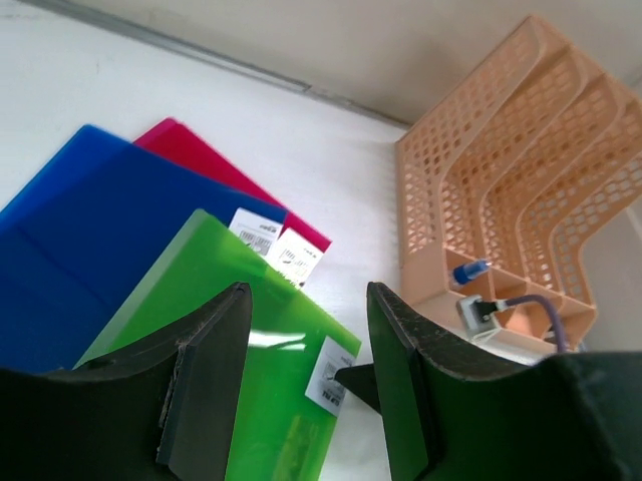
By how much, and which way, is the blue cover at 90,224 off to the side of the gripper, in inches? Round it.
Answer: 9 inches to the left
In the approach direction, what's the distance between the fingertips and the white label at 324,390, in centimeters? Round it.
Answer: 6 centimeters
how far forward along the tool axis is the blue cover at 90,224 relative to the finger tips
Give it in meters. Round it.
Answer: 0.17 meters
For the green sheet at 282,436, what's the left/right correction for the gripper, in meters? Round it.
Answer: 0.03 meters to the left
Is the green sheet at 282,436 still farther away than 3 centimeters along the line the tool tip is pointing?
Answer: No
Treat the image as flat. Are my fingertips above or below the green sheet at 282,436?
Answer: Above
